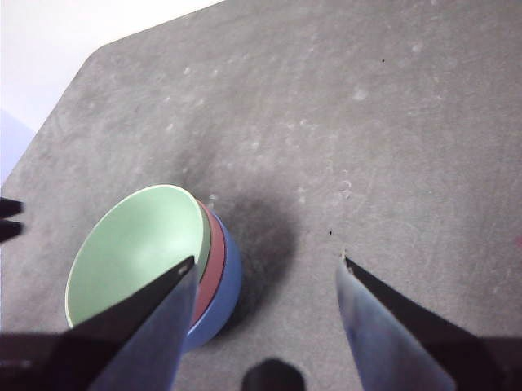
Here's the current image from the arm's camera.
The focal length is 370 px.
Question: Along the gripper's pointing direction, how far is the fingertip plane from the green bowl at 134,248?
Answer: 9.1 in

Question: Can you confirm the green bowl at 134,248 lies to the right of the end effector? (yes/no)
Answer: No

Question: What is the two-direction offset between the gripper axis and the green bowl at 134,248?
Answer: 5.4 in left, then 4.6 in down

